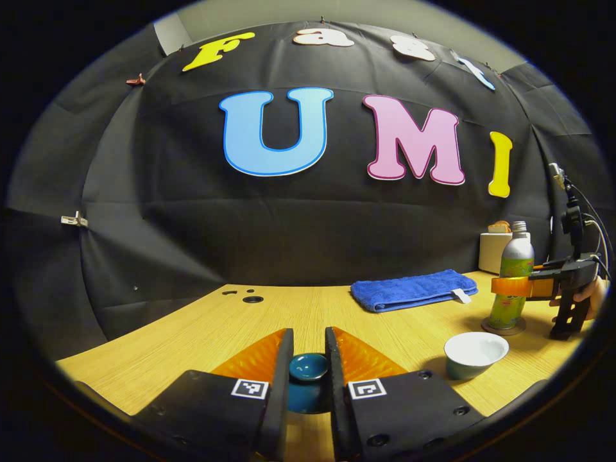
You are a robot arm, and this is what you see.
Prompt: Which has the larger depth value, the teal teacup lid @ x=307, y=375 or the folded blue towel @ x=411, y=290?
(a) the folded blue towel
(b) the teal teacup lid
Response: (a)

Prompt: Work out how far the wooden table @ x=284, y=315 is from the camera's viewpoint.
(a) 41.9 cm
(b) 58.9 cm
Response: (a)

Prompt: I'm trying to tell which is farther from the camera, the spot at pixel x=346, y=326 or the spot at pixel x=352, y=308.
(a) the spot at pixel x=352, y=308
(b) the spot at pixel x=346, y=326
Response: (a)

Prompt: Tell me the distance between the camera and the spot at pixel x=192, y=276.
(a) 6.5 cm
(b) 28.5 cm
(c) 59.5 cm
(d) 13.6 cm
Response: (c)

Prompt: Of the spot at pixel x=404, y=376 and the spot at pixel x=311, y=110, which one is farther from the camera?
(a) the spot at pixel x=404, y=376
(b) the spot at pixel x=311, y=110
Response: (b)

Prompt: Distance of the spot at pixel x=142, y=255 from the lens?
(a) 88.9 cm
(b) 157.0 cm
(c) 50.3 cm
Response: (c)

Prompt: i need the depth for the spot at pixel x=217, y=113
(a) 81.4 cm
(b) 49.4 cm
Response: (b)

